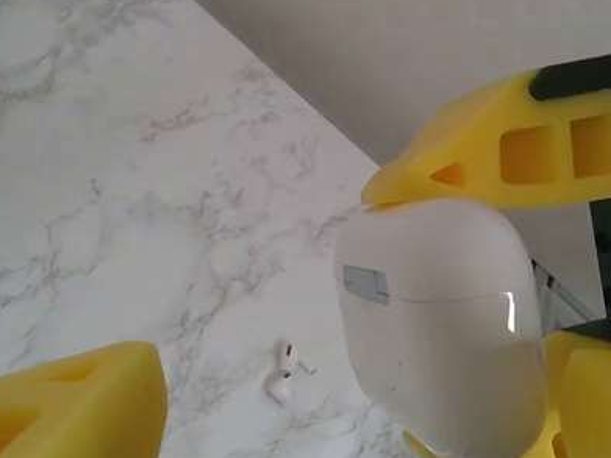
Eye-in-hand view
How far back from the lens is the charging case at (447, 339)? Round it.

0.09 meters

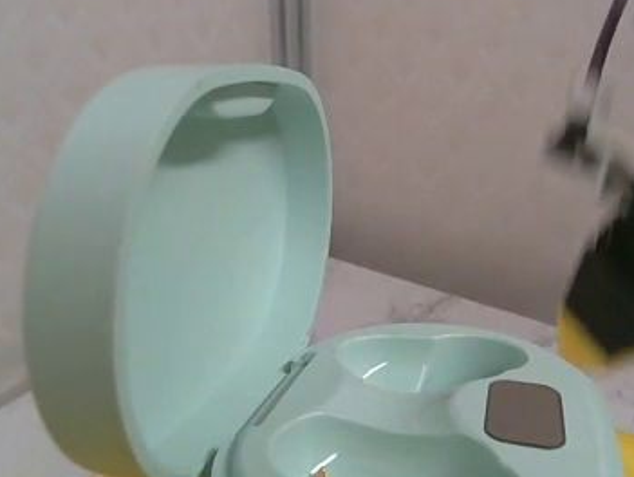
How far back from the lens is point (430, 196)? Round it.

0.82 meters

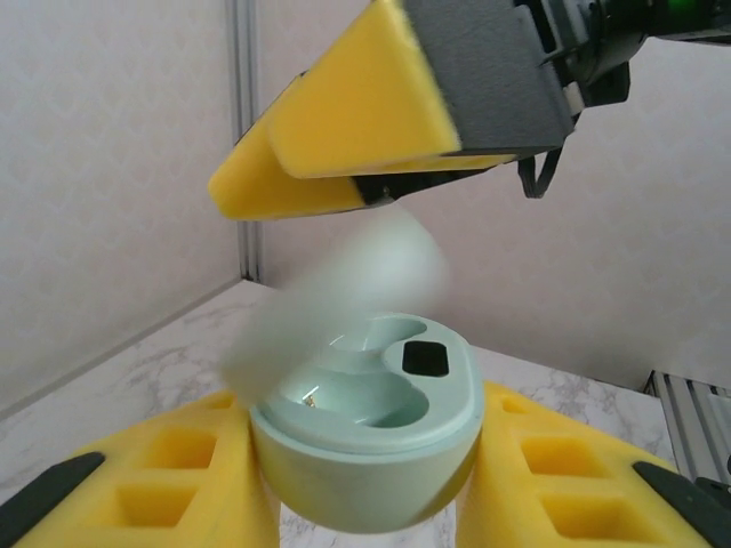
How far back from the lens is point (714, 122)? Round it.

0.54 meters

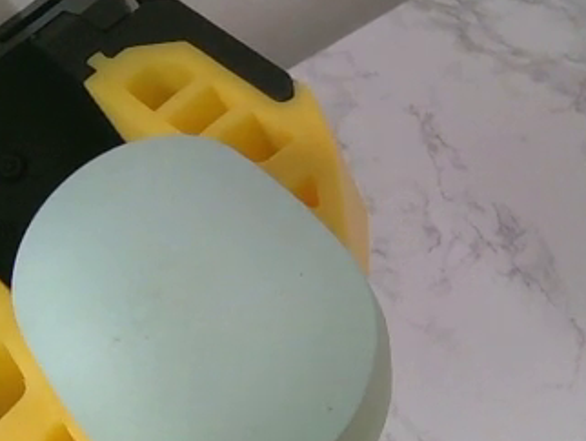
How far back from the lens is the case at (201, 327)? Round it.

0.09 meters

